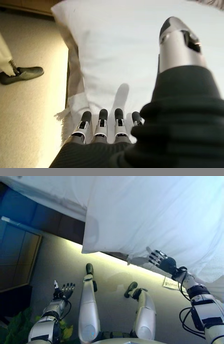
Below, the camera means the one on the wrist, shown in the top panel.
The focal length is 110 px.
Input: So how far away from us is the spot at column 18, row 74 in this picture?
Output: roughly 505 mm
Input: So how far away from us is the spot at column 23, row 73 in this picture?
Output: roughly 506 mm
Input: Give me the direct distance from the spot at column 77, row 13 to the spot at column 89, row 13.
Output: roughly 33 mm
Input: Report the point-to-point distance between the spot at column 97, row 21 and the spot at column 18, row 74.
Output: roughly 476 mm
